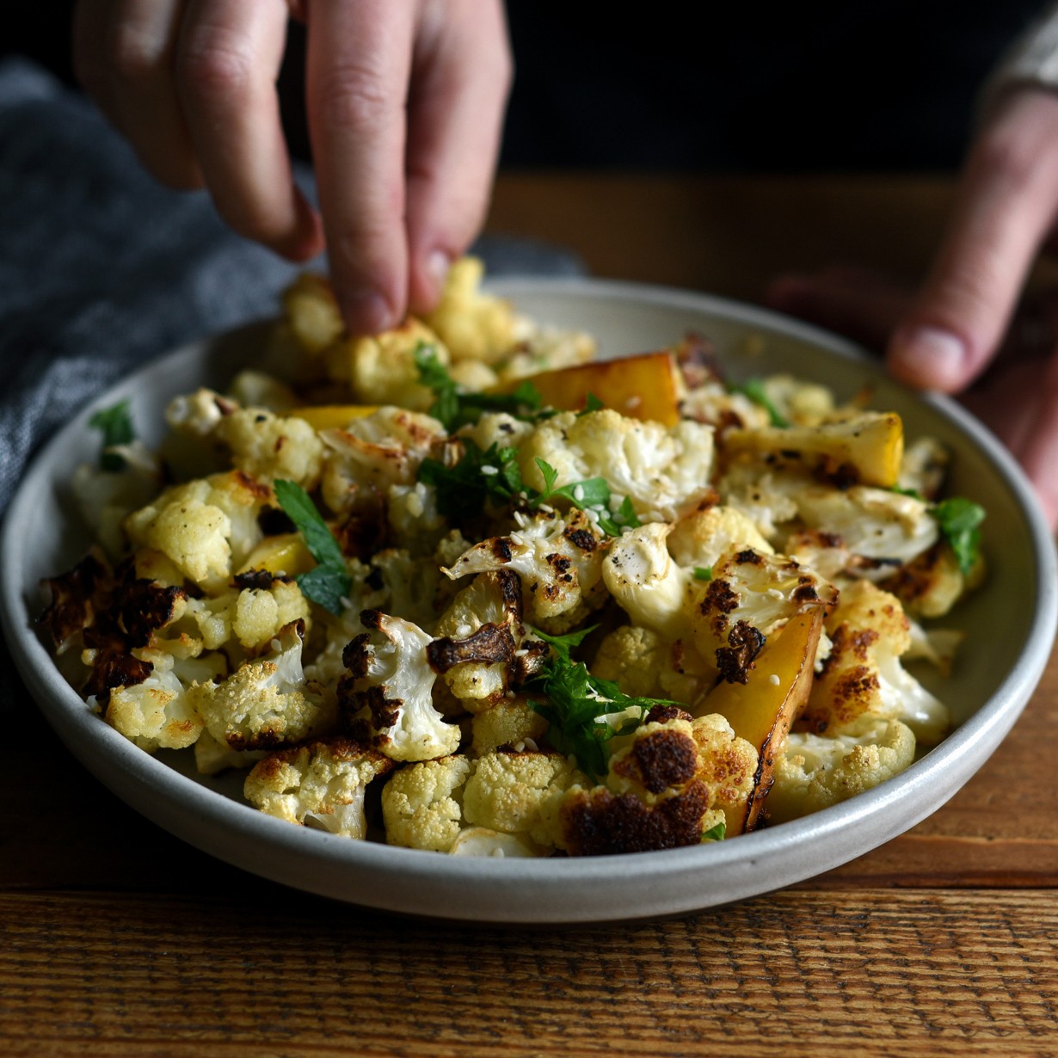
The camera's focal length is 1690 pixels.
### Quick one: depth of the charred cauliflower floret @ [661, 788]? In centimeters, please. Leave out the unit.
33.6

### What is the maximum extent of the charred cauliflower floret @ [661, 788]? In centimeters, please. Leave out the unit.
4.1

